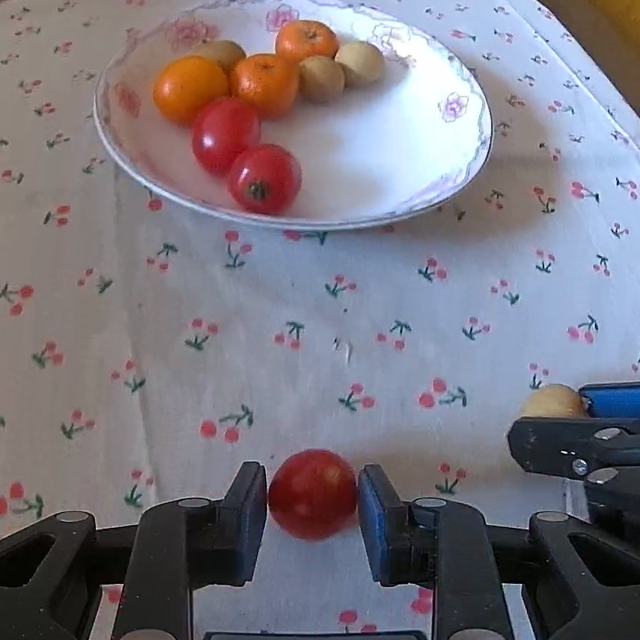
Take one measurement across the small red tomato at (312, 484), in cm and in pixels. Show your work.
Physical size ~ 2.6 cm
Edges: (312, 449), (312, 541)
Size in the image = 541 - 449 = 92 px
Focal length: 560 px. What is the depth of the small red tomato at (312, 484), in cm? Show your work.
Distance from the camera = focal length * physical size / size in the image = 560 * 2.6 / 92 = 15.8 cm
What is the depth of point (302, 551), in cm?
17.9
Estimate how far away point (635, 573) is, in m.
0.075
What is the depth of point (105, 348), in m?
0.203
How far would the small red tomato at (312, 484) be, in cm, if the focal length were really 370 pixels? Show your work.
Distance from the camera = focal length * physical size / size in the image = 370 * 2.6 / 92 = 10.5 cm
